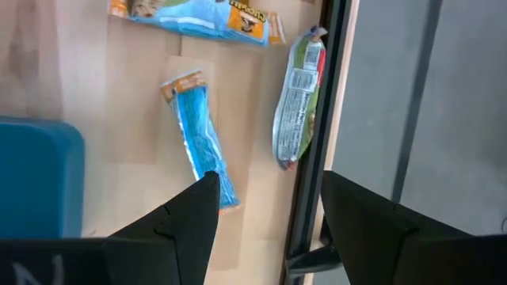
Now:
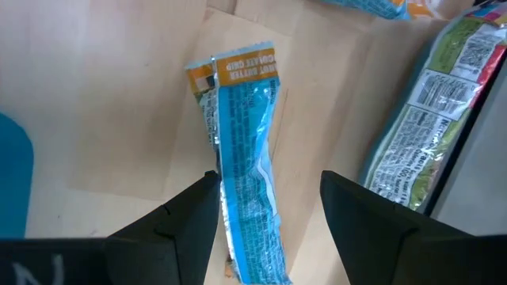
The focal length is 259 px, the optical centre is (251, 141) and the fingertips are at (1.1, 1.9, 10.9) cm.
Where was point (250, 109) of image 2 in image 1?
[193, 102]
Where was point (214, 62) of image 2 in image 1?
[173, 81]
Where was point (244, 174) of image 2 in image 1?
[197, 135]
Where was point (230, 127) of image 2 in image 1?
[184, 112]
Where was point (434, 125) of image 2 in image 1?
[302, 97]
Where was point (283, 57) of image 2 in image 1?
[212, 73]
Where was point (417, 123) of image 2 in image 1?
[294, 98]
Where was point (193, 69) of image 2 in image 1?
[163, 87]
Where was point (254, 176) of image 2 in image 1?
[203, 137]
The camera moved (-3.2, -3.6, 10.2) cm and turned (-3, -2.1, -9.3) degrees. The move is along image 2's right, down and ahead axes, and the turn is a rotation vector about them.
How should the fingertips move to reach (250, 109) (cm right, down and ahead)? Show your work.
In image 1: (193, 102)
Lens distortion: small
Without the rotation = (193, 102) rotated by (3, 2.1, 9.3) degrees = (210, 80)
Parallax in x = 210 − 250 = -40 px
Pixels from centre = 210 − 251 = -41 px
Depth = (focal length × move right − pixels from centre × move ahead) / parallax = (259 × (-3.2) − (-41) × 10.2) / (-40) = (-828.8 − (-418.2)) / (-40) = -410.6 / (-40) = 10.3 cm
Right of the camera = (x − centre x) × depth / focal length = (250 − 251) × 10.3 / 259 = 0.0 cm
Down from the camera = (y − centre y) × depth / focal length = (109 − 141) × 10.3 / 259 = -1.3 cm
Offset = (right, down, depth) − fingertips = (0.0, -1.3, 10.3) − (1.1, 1.9, 10.9) = (-1.1, -3.2, -0.6) cm
Would closing now pinch that exact spot? no
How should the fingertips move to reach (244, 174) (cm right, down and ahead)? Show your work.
In image 1: (197, 135)
Lens distortion: small
Without the rotation = (197, 135) rotated by (3, 2.1, 9.3) degrees = (209, 114)
Parallax in y = 114 − 174 = -60 px
Pixels from centre = 114 − 141 = -27 px
Depth = (focal length × move down − pixels from centre × move ahead) / parallax = (259 × (-3.6) − (-27) × 10.2) / (-60) = (-932.4 − (-275.4)) / (-60) = -657 / (-60) = 10.9 cm
Right of the camera = (x − centre x) × depth / focal length = (244 − 251) × 10.9 / 259 = -0.3 cm
Down from the camera = (y − centre y) × depth / focal length = (174 − 141) × 10.9 / 259 = 1.4 cm
Offset = (right, down, depth) − fingertips = (-0.3, 1.4, 10.9) − (1.1, 1.9, 10.9) = (-1.4, -0.5, 0.0) cm
Would closing now pinch that exact spot? yes
